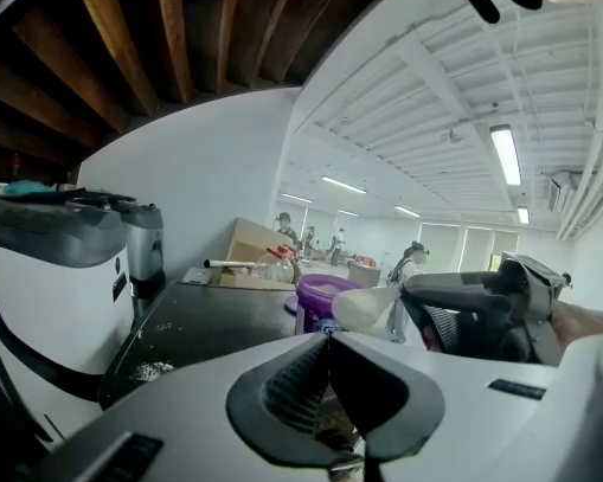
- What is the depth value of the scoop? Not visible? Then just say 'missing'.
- 16 centimetres
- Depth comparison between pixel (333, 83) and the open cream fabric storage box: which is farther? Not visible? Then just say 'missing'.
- missing
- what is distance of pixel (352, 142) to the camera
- 250 centimetres
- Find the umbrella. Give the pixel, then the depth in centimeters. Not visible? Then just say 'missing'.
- missing
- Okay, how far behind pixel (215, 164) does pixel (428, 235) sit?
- 311 centimetres
